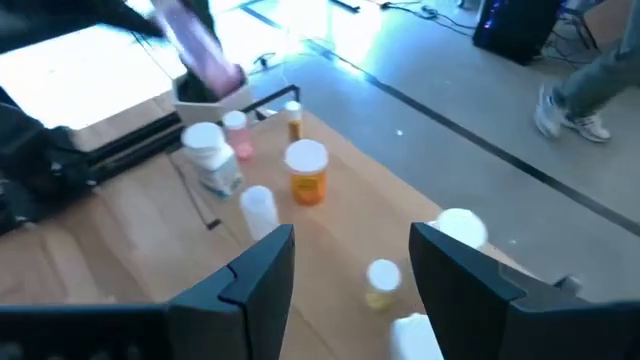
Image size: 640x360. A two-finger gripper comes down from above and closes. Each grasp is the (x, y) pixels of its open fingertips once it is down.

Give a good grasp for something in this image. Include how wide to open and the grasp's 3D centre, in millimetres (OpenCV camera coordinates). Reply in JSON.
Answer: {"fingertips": [[353, 278], [404, 301]], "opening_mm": 47, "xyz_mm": [47, 96, 282]}

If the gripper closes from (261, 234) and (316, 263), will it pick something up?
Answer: No

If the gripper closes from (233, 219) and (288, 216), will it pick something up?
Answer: Yes

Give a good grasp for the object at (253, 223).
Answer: [[234, 223], [286, 210]]

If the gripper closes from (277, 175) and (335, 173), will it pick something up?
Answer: Yes

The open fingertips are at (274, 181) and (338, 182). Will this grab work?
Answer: Yes

